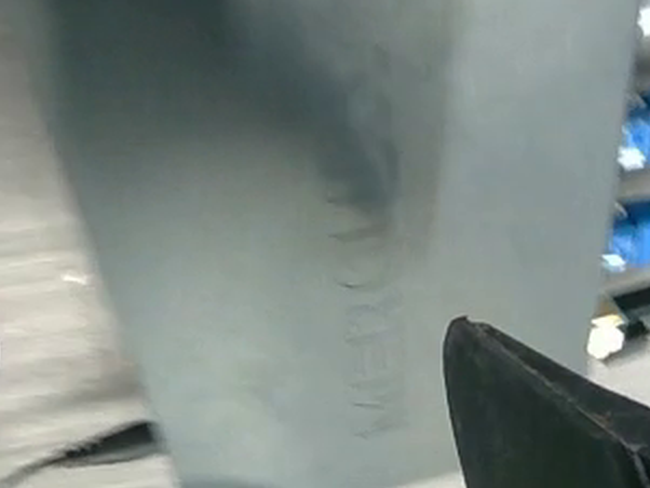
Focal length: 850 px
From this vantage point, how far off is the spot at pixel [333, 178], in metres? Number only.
0.154

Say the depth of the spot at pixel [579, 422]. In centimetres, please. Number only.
9.8

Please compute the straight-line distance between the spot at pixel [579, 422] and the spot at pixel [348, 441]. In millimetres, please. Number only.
111

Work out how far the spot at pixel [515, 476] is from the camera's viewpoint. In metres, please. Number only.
0.117

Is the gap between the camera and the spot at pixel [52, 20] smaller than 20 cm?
yes

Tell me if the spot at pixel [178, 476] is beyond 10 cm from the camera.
yes

